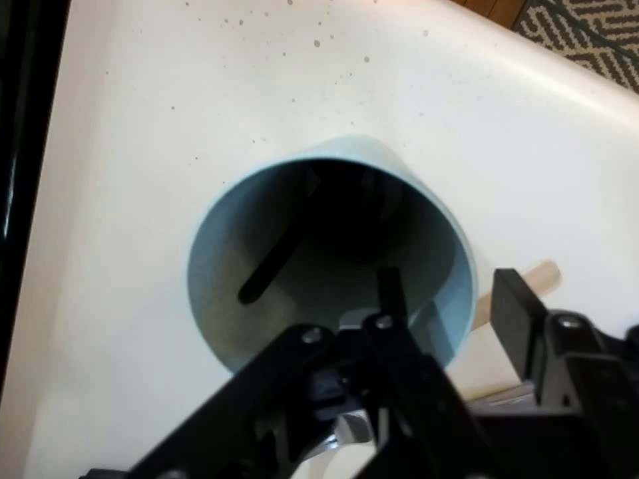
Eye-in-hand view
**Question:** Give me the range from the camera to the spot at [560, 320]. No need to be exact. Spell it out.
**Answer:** five inches

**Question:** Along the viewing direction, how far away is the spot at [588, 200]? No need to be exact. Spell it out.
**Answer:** ten inches

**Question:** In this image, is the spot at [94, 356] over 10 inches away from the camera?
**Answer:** yes

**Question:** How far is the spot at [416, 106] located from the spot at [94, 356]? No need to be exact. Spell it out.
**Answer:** ten inches

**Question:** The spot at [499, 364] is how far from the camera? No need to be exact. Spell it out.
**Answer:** twelve inches

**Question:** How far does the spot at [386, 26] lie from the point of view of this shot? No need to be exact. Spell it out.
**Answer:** nine inches

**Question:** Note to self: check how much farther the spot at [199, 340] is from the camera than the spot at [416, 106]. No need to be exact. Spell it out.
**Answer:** three inches

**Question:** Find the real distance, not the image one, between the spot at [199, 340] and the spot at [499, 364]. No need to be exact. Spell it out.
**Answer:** seven inches

